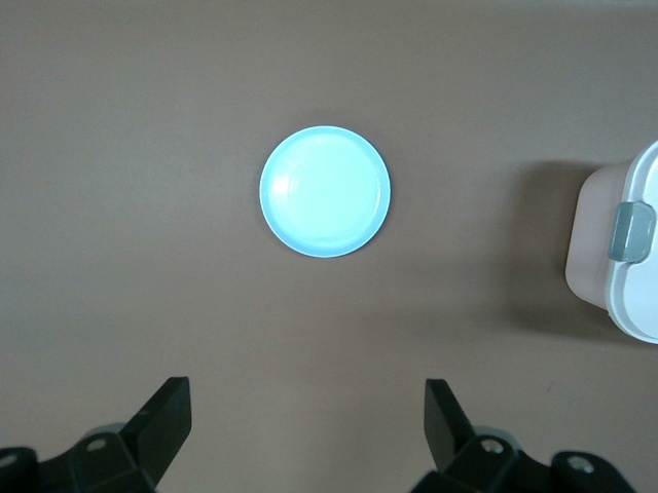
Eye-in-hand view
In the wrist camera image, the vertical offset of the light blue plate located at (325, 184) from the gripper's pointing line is 122mm up.
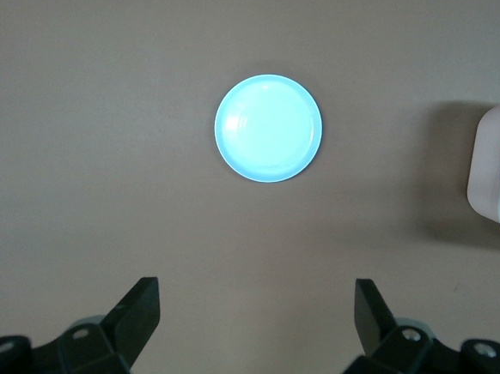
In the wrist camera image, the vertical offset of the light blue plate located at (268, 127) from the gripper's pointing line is 103mm up.
